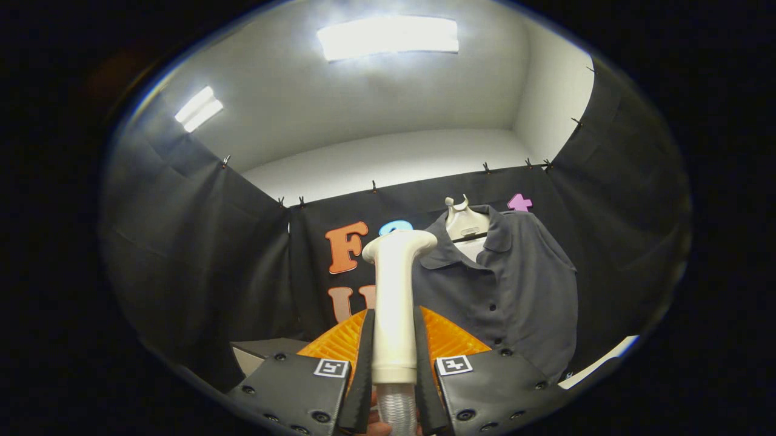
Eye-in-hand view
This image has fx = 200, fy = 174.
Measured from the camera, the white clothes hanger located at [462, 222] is 0.492 m away.
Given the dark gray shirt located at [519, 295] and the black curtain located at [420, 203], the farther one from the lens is the black curtain.
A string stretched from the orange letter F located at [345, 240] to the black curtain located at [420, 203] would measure 0.520 m.
